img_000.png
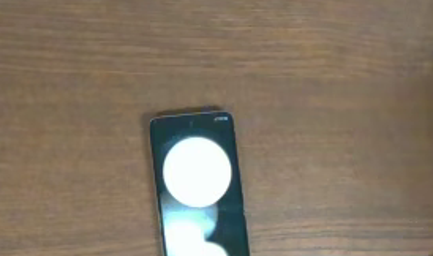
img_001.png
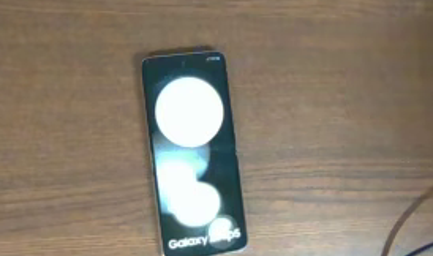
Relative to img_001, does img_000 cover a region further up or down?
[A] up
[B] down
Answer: [A]
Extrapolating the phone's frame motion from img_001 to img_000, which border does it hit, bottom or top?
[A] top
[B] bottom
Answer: [B]
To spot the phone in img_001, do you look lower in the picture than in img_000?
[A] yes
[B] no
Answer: [B]
